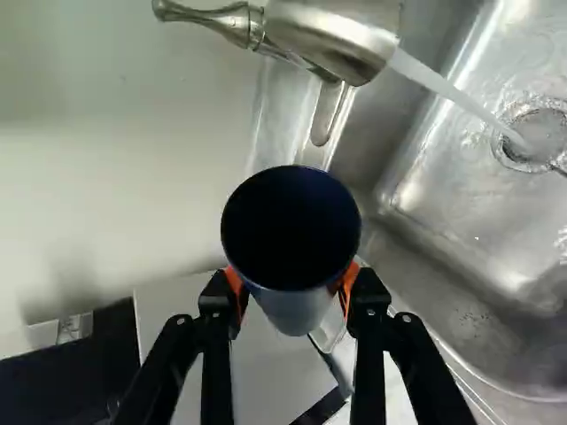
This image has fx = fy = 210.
What's the distance to the rectangular stainless-steel sink at [478, 240] from the camera position? 39 centimeters
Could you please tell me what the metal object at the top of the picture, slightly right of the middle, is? It is a metallic pitcher-like vessel or tap fitting with a handle, beside a stream of water.
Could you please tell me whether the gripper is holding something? Yes, it is.
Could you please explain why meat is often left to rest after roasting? Resting lets the juices settle back through the meat, so less is lost when it is carved.
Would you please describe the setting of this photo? It appears to be a washing-up area with a metal basin next to a pale wall.
Nearer to camera: the point at [376, 209], or the point at [61, 367]? The point at [61, 367]
From the camera, how far is the point at [90, 241]? 40 centimeters
